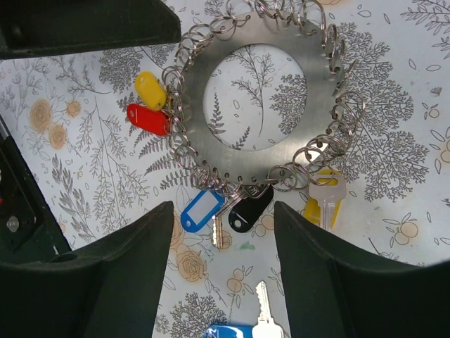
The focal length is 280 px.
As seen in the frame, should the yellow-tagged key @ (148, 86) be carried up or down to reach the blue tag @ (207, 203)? down
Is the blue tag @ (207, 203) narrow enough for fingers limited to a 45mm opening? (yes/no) yes
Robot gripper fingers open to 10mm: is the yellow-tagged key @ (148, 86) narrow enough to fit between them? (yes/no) no
